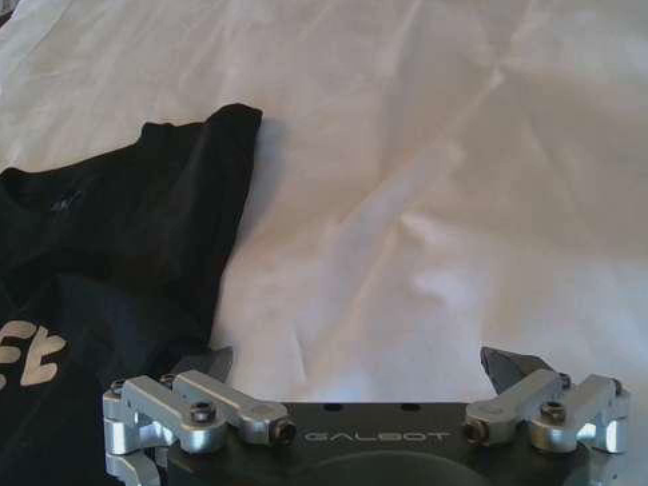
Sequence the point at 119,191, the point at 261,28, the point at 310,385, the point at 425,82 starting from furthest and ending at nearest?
the point at 261,28
the point at 119,191
the point at 425,82
the point at 310,385

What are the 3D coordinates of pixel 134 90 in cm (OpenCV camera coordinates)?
(-21.2, -17.1, 58.4)

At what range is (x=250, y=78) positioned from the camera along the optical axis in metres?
0.498

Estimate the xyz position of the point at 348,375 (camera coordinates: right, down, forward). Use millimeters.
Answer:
(11, 61, 242)

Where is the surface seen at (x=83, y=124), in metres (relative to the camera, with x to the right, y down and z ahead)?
(-0.265, -0.131, 0.578)

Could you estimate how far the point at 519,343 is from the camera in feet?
0.708

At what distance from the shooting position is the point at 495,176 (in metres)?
0.285

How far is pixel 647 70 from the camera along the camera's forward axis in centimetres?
30.2

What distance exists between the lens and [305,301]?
28.3 cm

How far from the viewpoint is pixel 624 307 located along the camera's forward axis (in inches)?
8.05

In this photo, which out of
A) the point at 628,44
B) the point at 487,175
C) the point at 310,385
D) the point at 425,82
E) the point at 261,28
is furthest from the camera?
the point at 261,28

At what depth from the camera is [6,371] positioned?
0.362m

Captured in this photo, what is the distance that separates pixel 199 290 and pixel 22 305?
6.53 inches

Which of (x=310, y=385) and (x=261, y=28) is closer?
(x=310, y=385)

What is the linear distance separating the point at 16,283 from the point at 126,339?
0.164 m

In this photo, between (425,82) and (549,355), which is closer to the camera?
(549,355)

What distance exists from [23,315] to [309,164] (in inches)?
9.43

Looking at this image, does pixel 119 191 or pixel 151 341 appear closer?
pixel 151 341

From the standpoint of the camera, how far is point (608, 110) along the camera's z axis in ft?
0.958

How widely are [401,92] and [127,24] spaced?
54.0 centimetres

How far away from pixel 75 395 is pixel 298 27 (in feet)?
1.290

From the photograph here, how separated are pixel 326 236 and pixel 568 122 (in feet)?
0.509

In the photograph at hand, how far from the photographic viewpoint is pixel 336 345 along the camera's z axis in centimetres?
25.5
